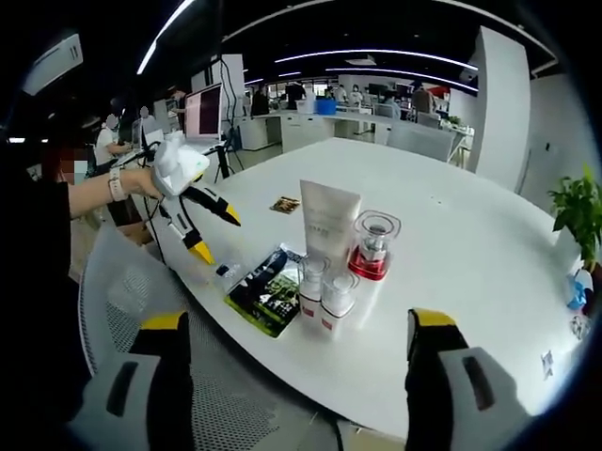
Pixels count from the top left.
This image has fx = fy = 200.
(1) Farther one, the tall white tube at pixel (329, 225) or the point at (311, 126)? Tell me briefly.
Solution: The point at (311, 126).
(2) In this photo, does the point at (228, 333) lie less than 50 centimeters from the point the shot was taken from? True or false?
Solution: true
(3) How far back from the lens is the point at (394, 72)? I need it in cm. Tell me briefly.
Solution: Around 366.3 centimeters.
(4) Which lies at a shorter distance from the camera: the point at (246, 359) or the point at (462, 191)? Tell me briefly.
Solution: Looks like the point at (246, 359).
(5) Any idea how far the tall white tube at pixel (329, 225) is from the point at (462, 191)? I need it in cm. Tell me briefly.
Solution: 70.8 centimeters or so.
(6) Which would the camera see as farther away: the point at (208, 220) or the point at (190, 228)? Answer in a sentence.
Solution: The point at (208, 220) is the more distant one.
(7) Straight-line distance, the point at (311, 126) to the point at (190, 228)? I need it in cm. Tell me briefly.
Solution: Roughly 283.6 centimeters.
